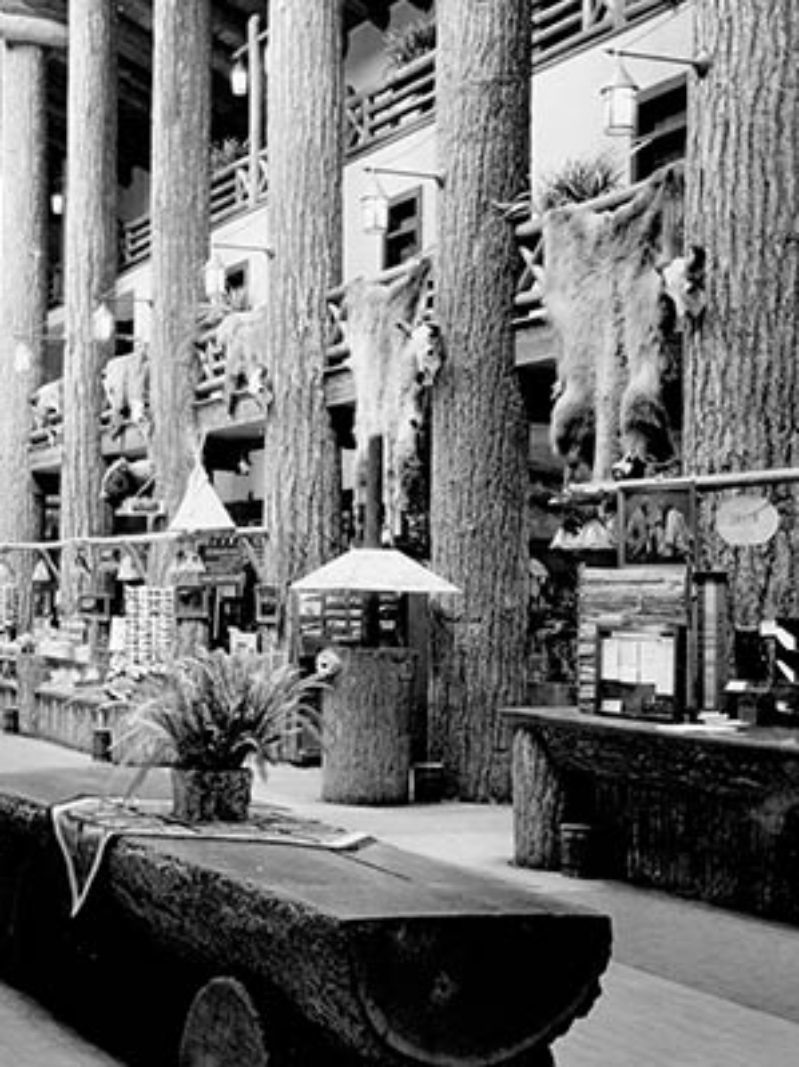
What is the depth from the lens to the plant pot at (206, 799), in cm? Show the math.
Edge pixels: (171, 795), (252, 795)
Real span across the line of sight ≈ 29.5 cm
Span in the image = 252 - 171 = 81 px
Focal length ≈ 1800 px
Depth = focal length * real span / span in the image = 1800 * 29.5 / 81 = 655.6 cm
